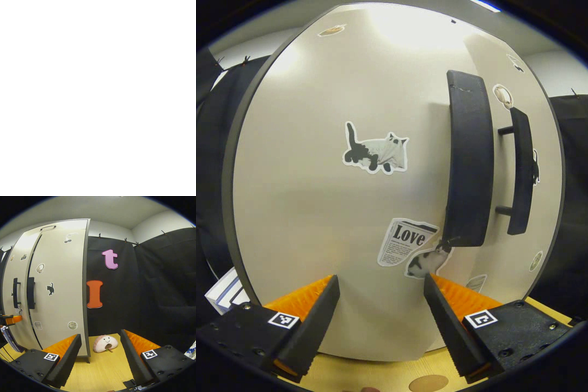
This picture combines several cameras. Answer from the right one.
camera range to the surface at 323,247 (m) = 0.144
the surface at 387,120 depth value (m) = 0.143
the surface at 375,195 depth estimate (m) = 0.148
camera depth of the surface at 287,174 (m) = 0.131
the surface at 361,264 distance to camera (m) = 0.151
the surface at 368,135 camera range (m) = 0.140
